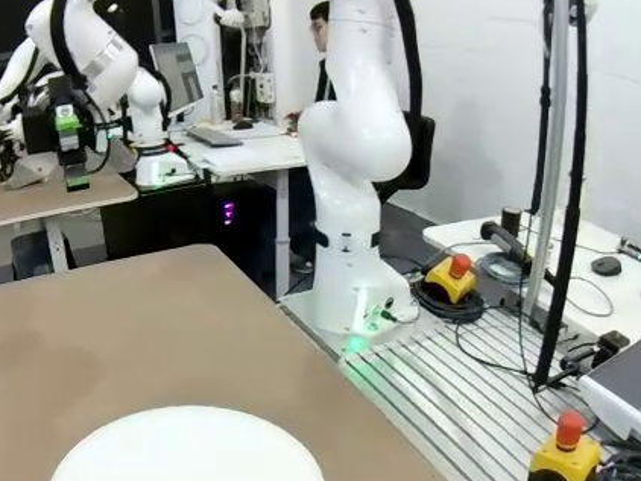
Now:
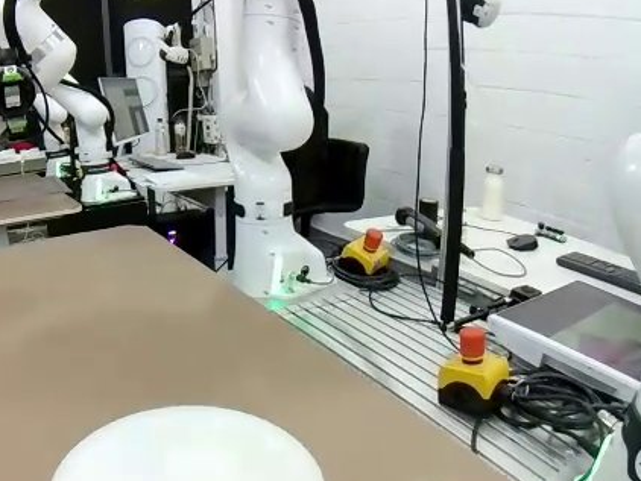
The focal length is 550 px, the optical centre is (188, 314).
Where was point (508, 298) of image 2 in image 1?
[596, 346]
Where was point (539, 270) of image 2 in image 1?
[626, 307]
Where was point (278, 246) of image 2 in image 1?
[363, 280]
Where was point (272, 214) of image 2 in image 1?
[359, 246]
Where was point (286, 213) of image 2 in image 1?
[373, 244]
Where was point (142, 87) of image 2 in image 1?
[193, 47]
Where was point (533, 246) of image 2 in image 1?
[618, 271]
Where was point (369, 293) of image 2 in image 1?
[456, 328]
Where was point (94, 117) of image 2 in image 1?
[149, 97]
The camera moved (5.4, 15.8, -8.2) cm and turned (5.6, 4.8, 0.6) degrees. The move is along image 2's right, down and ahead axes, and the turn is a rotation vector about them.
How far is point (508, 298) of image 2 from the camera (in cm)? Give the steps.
Match in image 1: (596, 346)
Lens distortion: too large to triangulate
Depth by eye ≈ 91.1 cm
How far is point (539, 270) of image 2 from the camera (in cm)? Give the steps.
Match in image 1: (626, 307)
Lens distortion: too large to triangulate
Depth by eye ≈ 102.1 cm
